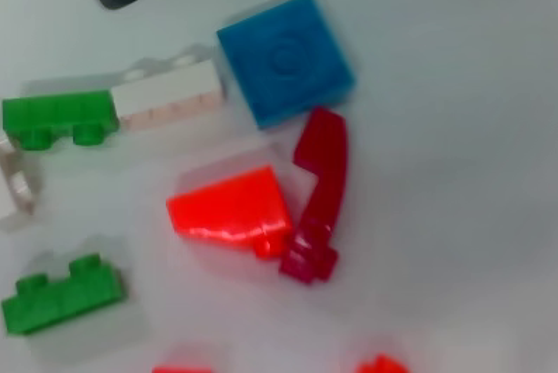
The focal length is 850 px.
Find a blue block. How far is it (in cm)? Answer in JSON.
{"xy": [284, 55], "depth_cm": 25.5}
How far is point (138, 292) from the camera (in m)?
0.247
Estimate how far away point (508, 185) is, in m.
0.248
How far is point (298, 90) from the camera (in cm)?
25.2
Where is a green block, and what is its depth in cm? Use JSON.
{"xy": [44, 304], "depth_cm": 23.4}
